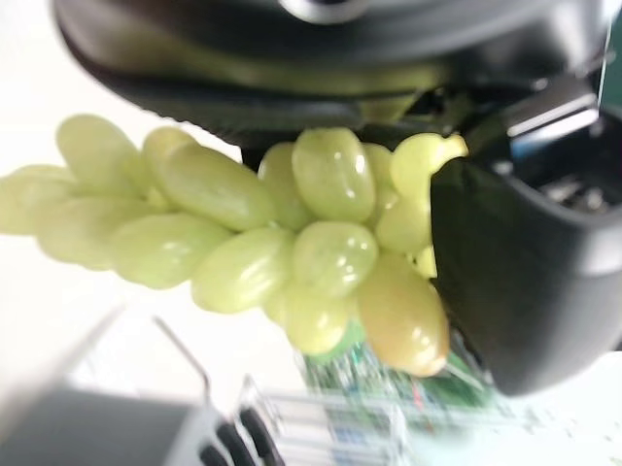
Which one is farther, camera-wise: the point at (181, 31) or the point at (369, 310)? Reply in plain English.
The point at (369, 310) is the farther one.
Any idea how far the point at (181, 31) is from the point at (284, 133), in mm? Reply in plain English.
About 33 mm.
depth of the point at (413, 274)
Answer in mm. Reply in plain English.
Around 75 mm.
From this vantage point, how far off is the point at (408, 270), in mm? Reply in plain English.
Roughly 76 mm.
